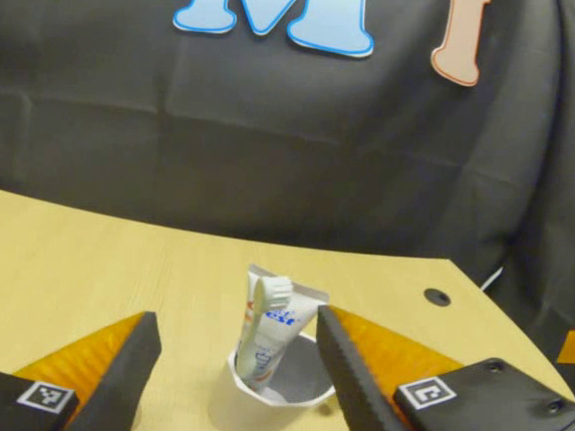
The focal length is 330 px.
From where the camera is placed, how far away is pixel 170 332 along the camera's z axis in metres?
0.308

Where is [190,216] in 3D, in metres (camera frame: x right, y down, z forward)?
(-0.205, 0.004, 0.650)

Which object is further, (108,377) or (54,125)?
(54,125)

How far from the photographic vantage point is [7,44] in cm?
41.2

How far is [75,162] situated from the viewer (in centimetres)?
56.3

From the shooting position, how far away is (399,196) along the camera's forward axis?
0.710m

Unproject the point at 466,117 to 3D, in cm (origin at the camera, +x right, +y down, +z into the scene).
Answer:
(44.9, -25.0, 65.8)

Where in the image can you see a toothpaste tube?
[269, 334]

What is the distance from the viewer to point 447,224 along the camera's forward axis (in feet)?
2.509

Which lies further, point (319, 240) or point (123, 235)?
point (319, 240)

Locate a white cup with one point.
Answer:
(269, 394)

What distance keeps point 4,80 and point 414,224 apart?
3.518 ft

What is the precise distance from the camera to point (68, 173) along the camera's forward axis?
22.37 inches

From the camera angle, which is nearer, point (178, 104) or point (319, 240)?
point (178, 104)

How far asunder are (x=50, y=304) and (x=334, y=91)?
2.063 ft

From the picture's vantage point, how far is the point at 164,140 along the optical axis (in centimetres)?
58.4

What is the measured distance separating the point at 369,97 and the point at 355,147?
4.91 inches

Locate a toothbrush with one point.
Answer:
(276, 288)

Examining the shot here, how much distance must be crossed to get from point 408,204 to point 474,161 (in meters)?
0.228

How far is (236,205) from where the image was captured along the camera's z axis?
0.656 meters
